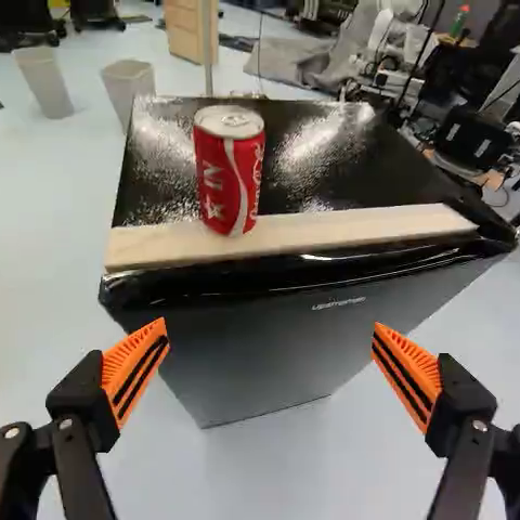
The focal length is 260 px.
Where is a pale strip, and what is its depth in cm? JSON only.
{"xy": [349, 232], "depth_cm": 29.7}
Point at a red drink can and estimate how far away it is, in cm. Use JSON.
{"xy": [228, 174], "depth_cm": 21.3}
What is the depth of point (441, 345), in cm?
112.8
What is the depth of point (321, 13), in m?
4.311
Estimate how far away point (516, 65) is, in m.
1.235
